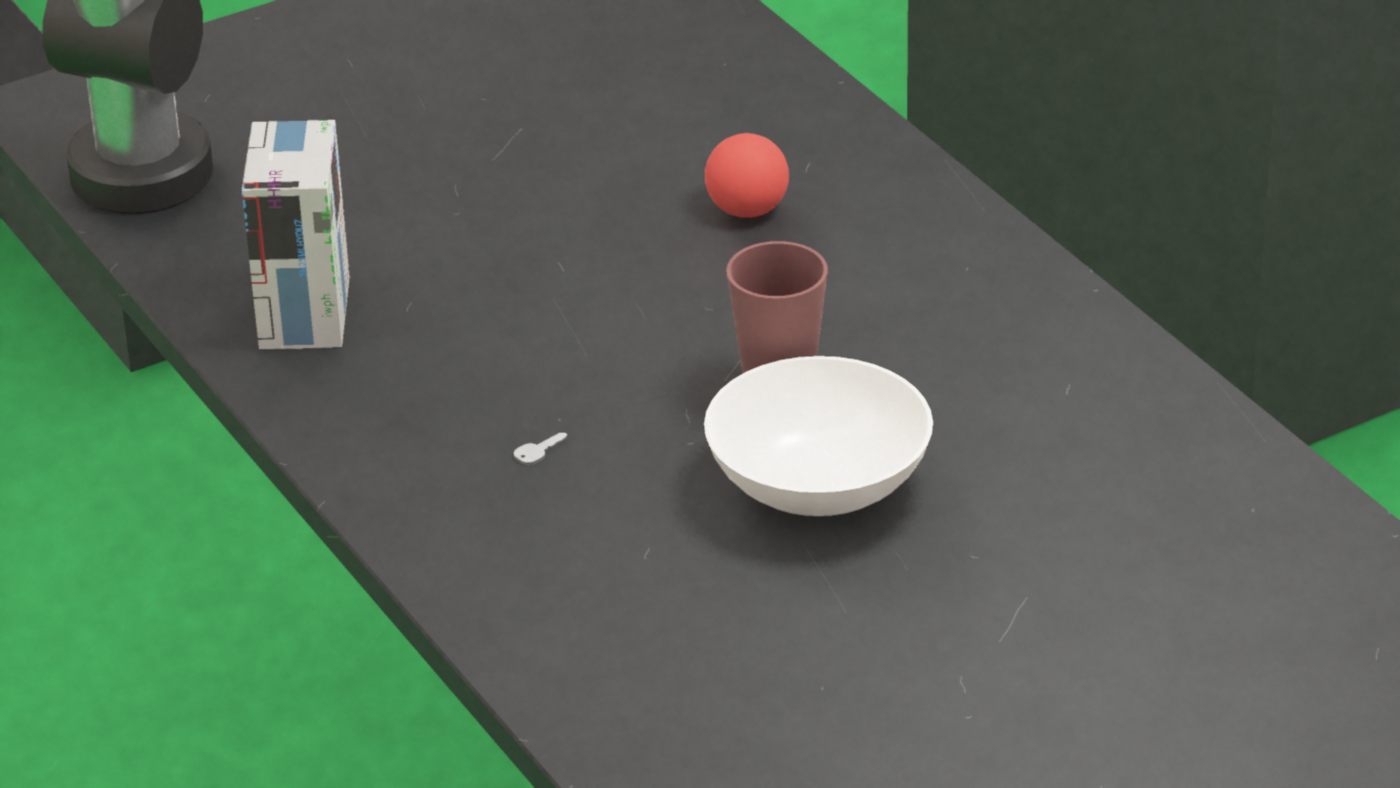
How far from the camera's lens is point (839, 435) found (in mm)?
3110

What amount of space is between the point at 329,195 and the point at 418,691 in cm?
95.7

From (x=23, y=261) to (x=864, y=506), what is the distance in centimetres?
188.9

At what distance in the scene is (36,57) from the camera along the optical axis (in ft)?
15.047

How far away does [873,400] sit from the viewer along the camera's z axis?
10.190 ft

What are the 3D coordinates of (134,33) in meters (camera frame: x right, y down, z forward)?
(-0.469, -0.299, 3.307)

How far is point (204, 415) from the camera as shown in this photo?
14.416 feet

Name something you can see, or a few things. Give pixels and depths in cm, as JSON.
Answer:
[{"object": "cup", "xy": [776, 301], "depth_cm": 308.6}, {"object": "bowl", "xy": [818, 433], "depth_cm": 311.3}]

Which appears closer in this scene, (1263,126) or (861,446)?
(861,446)

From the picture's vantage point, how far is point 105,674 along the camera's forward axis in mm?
4039

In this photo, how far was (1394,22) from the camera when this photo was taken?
4.024 metres

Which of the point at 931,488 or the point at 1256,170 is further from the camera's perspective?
the point at 1256,170

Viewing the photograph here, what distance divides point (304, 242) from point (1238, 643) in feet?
2.674

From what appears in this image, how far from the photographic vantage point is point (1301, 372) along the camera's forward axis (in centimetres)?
422.7

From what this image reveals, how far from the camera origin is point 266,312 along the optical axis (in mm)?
3215

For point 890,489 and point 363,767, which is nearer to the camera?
point 890,489

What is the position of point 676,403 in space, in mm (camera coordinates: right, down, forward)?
(-19, 8, 3163)

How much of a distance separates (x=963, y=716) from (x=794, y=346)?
39.8 cm
